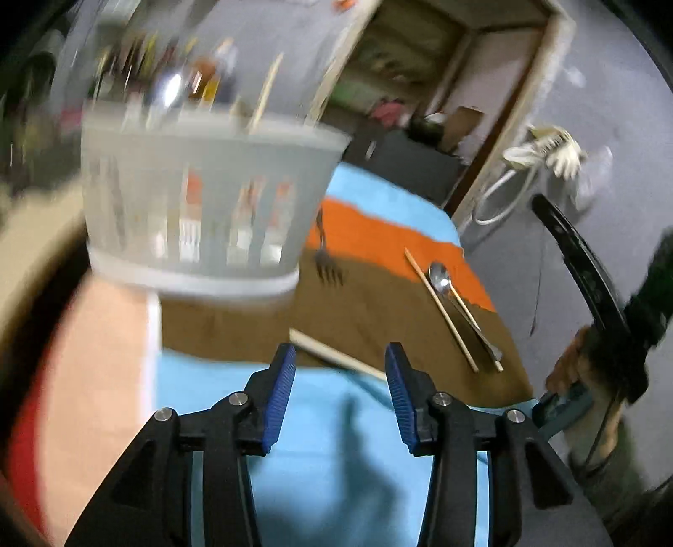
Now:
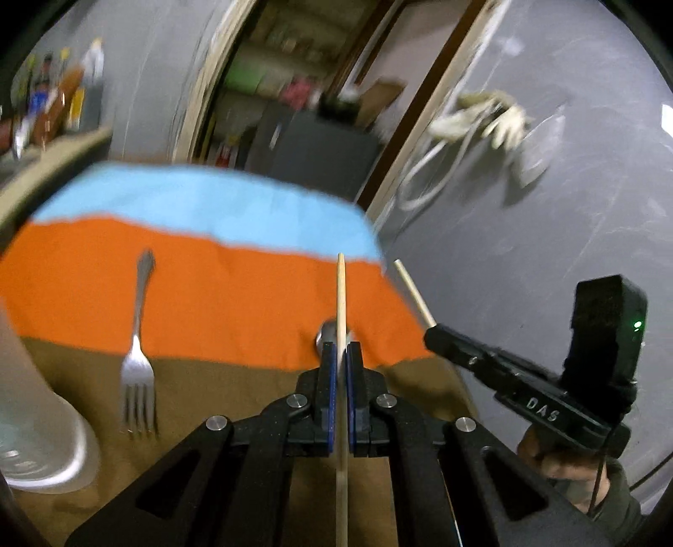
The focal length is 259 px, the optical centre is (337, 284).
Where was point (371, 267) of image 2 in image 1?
[456, 249]
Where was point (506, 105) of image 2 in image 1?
[565, 140]
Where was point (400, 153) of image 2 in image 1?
[479, 176]
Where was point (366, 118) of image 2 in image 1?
[449, 142]
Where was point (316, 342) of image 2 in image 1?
[428, 274]
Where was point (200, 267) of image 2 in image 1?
[353, 221]
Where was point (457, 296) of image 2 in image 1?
[517, 305]
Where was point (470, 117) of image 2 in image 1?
[536, 148]
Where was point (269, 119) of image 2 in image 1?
[364, 134]
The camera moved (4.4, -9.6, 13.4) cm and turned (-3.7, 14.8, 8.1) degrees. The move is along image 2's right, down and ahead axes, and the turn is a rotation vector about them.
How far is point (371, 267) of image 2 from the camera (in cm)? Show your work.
In image 1: (456, 249)
Lens distortion: too large to triangulate
Estimated depth ≈ 34.9 cm
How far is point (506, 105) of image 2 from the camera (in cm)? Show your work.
In image 1: (565, 140)
Lens distortion: too large to triangulate
Estimated depth ≈ 52.0 cm
